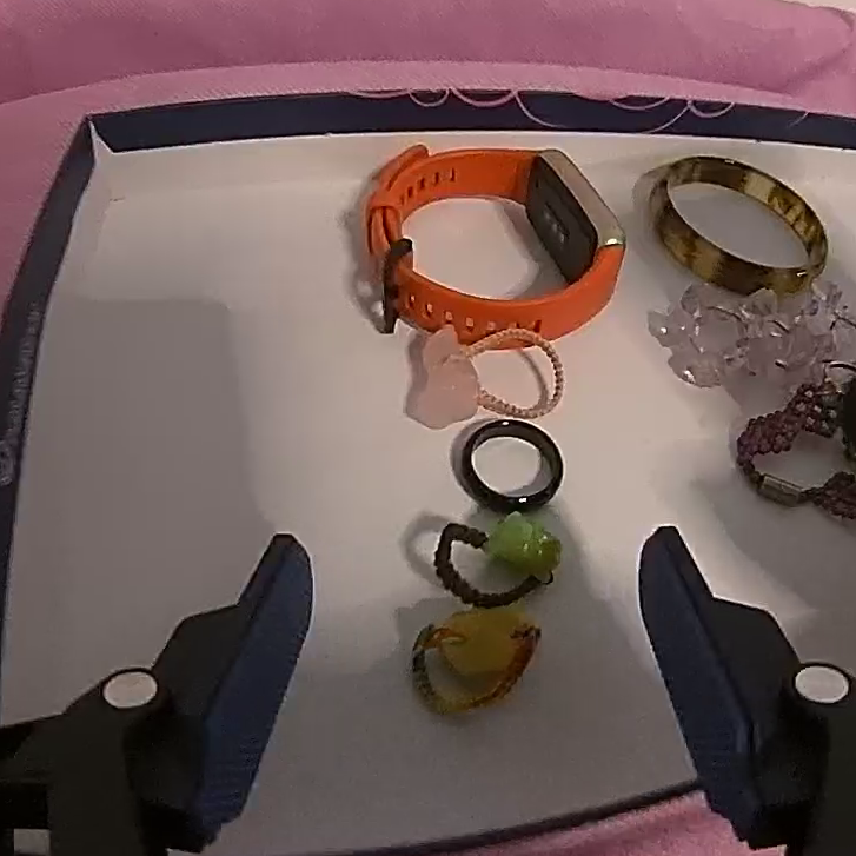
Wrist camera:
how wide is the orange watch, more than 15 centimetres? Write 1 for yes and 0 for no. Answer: 0
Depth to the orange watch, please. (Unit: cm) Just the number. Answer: 18.4
